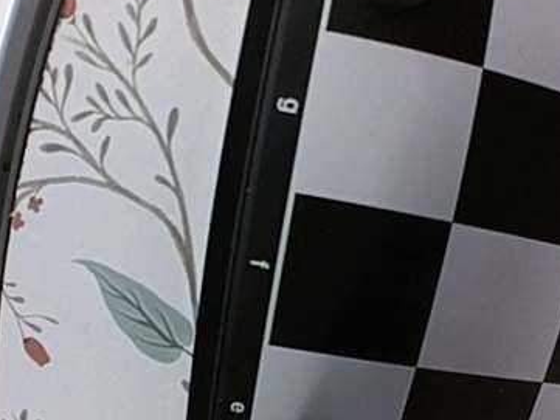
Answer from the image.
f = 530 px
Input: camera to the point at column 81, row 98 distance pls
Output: About 115 millimetres from the camera.
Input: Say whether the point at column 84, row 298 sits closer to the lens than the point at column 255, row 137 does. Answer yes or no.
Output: No.
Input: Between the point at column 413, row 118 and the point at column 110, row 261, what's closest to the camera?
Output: That would be the point at column 413, row 118.
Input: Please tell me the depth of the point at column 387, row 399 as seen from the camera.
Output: It's roughly 106 millimetres from the lens.
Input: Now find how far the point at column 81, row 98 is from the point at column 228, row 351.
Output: Estimated: 66 millimetres.
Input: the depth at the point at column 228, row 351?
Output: The depth is 106 millimetres.
